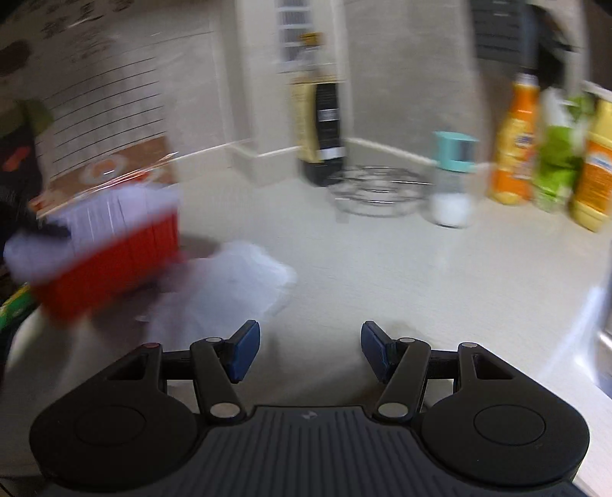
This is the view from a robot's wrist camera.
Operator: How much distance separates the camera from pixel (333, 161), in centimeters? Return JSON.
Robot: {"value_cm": 46.1}
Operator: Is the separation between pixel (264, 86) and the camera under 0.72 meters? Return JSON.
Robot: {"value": true}
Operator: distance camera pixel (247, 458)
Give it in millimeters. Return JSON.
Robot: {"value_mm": 41}
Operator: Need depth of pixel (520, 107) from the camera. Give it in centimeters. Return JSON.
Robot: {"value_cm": 29.7}
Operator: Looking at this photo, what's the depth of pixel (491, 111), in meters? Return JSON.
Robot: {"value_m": 0.322}
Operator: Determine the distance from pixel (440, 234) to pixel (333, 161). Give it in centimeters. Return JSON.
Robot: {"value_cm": 22.6}
